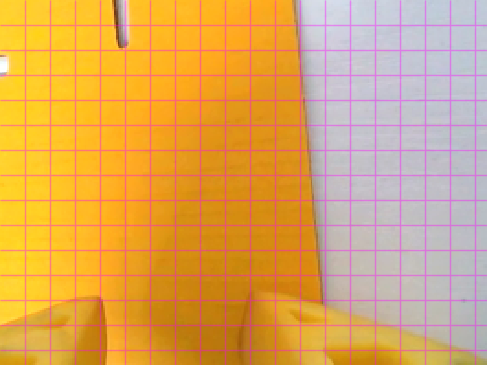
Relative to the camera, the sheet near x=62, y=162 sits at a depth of 114mm.
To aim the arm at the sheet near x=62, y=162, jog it 28mm left and 17mm up.
